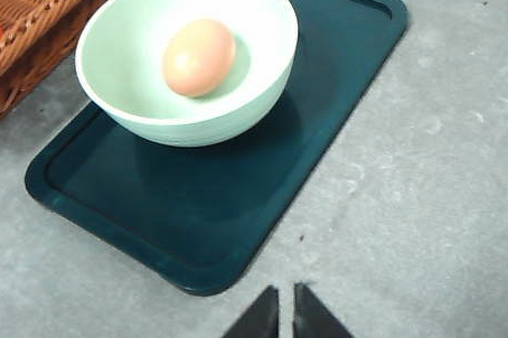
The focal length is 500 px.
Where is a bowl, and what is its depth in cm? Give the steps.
Location: (124, 38)
Edge pixels: (82, 30), (288, 76)
Apparent size = √((288 - 82)² + (76 - 30)²) = 211 px
True size ≈ 12.9 cm
Distance = focal length × true size / apparent size = 500 × 12.9 / 211 = 30.6 cm
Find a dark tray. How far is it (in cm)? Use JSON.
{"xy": [191, 212], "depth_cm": 31.0}
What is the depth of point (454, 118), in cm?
33.6
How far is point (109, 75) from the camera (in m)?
0.314
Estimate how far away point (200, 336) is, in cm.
27.3
